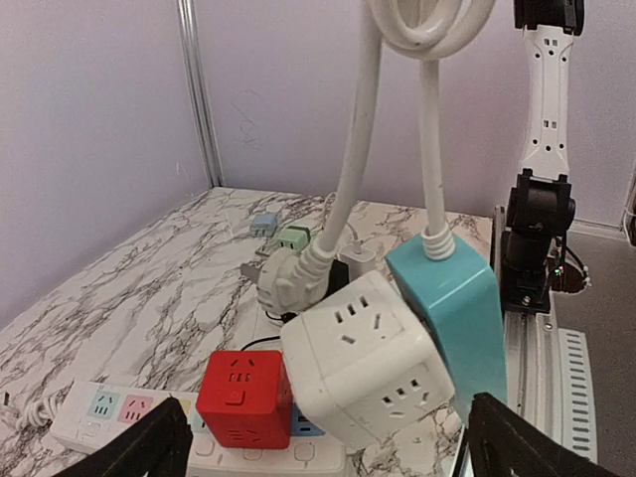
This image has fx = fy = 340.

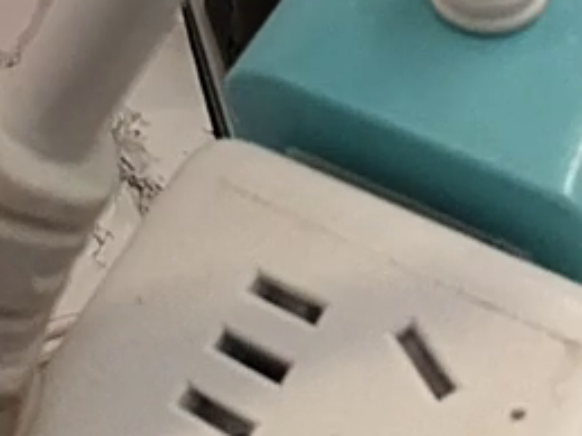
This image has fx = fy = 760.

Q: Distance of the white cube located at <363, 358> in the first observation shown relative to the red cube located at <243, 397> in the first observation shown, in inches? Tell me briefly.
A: The distance is about 5.2 inches.
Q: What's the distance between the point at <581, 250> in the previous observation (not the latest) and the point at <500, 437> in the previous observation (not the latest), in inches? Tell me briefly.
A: It's about 21.7 inches.
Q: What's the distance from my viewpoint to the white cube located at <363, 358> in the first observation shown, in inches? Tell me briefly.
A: It's 4.8 inches away.
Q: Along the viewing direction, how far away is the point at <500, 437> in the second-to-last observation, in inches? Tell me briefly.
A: Roughly 2.8 inches from the viewpoint.
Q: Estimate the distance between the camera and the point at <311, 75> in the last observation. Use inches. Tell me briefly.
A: 3.3 inches.
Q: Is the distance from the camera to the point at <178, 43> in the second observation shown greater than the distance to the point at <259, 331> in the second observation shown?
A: Yep
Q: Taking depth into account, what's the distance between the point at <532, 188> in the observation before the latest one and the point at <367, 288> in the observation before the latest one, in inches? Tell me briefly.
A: Roughly 11.9 inches in a straight line.
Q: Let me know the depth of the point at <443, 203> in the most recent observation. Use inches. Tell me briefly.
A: Maybe 3.2 inches.
